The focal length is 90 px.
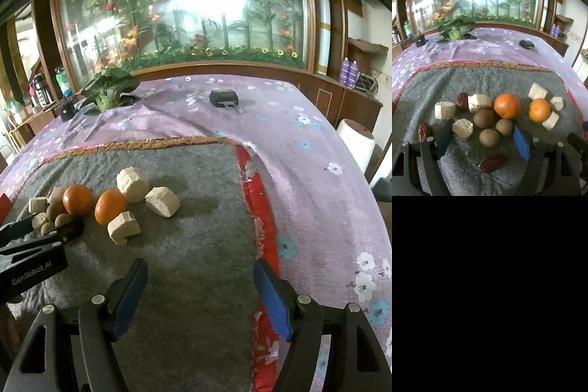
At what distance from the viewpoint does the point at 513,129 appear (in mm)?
102

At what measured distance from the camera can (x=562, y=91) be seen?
166mm

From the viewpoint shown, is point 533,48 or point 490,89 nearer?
point 490,89

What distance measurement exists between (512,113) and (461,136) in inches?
2.55

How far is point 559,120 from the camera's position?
0.126 metres

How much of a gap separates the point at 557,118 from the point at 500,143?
8.6 cm

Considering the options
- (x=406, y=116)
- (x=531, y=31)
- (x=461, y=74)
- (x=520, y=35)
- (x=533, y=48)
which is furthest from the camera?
(x=531, y=31)

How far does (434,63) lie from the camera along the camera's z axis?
0.662 feet

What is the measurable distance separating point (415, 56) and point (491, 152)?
40.0cm

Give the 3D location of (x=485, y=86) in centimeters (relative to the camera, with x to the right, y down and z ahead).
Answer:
(-0.7, -1.9, 15.6)

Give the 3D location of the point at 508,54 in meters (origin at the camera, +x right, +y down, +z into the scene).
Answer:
(0.050, -0.115, 0.226)

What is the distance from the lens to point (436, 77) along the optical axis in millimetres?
162

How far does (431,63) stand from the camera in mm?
201

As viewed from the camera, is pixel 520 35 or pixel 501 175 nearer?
pixel 501 175

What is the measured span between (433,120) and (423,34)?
46.1 centimetres

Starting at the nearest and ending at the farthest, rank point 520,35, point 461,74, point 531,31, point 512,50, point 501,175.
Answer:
point 501,175
point 461,74
point 512,50
point 520,35
point 531,31

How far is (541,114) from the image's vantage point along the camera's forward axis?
0.351 feet

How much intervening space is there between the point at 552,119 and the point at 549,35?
1.442m

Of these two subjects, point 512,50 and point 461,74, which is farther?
point 512,50

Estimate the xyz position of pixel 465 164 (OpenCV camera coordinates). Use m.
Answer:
(-0.026, 0.075, 0.083)

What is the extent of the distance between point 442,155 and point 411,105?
12.0 centimetres

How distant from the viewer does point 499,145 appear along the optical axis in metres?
0.102

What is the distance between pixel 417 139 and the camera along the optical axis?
0.088 m
